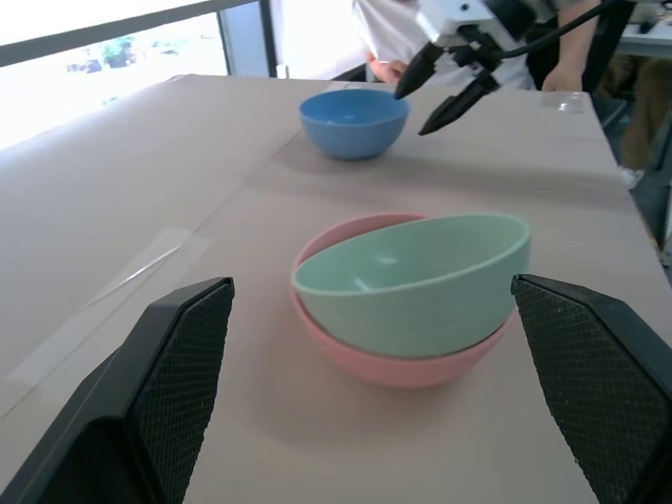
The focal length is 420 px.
| larger camera distance the surface at x=594, y=488 or the pink bowl at x=399, y=364 | pink bowl at x=399, y=364 |
| closer: the surface at x=457, y=308 or the surface at x=494, y=164 | surface at x=457, y=308 |
| the surface at x=62, y=322 distance from lens (inches) | 11.9 |
